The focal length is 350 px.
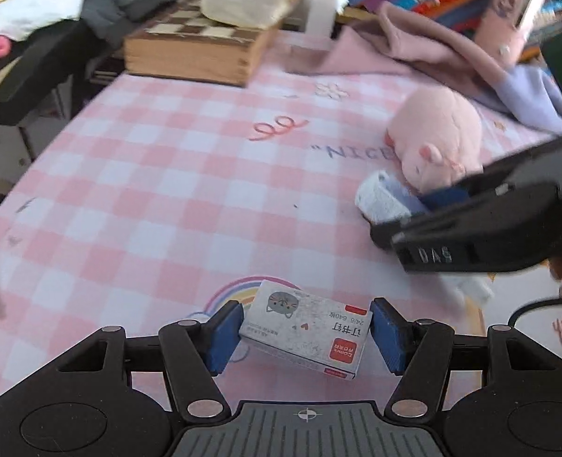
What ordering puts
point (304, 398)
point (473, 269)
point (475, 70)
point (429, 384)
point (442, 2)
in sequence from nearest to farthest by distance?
point (429, 384) < point (473, 269) < point (304, 398) < point (475, 70) < point (442, 2)

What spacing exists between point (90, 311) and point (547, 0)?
77.2 cm

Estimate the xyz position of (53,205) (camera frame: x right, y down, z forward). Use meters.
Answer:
(-0.172, -0.016, 0.224)

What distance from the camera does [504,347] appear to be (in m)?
0.074

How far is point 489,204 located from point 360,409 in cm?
11.3

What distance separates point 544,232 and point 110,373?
147 millimetres

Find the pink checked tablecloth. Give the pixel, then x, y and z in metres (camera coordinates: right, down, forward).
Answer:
[159,180], at (-0.092, -0.036, 0.251)

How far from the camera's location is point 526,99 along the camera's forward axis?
15.06 inches

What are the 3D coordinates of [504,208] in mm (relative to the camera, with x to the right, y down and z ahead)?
(91, -8, 122)

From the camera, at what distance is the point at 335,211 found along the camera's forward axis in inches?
9.96

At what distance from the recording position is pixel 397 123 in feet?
0.935

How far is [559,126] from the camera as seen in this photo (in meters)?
0.413

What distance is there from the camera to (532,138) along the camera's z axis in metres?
0.398

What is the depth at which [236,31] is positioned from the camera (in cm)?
33.6

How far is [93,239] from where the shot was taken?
212 millimetres

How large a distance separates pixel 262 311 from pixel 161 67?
1.024 ft

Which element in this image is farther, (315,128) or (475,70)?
(475,70)

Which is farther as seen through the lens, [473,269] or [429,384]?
[473,269]
